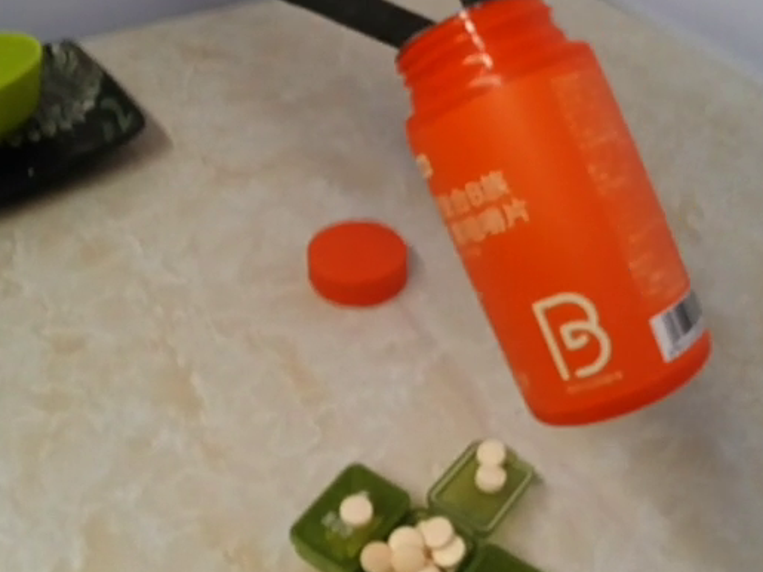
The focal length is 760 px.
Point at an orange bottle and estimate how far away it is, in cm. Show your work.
Position in the image: (532, 169)
Edge pixels: (462, 12), (640, 406)
Apparent size = √((640 − 462)² + (406 − 12)²) = 432 px
True size ≈ 10.1 cm
Distance from the camera = focal length × true size / apparent size = 760 × 10.1 / 432 = 17.8 cm
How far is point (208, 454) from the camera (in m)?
0.309
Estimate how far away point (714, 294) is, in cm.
39.1
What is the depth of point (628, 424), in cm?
32.4
